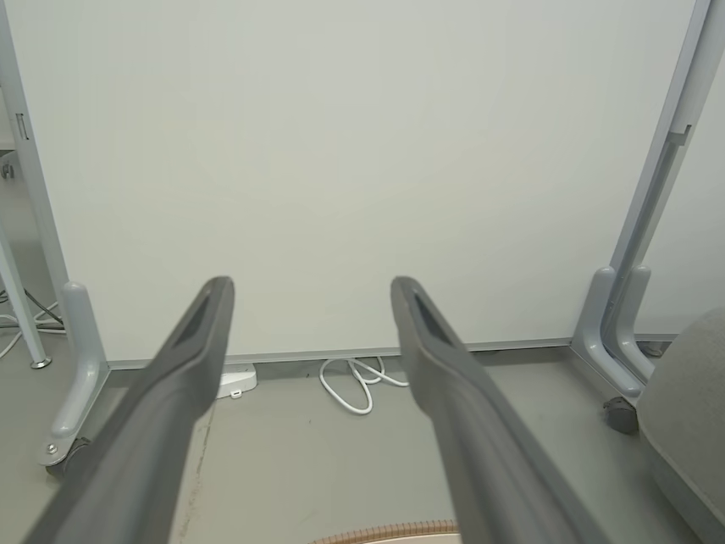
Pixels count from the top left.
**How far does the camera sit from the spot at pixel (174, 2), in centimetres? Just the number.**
49

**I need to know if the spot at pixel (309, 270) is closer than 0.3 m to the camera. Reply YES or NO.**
NO

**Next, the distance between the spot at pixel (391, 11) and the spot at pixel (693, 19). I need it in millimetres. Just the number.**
460

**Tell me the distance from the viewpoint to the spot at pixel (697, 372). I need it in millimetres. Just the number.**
542

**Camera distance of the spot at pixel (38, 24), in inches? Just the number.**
18

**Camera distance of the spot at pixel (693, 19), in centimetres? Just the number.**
62

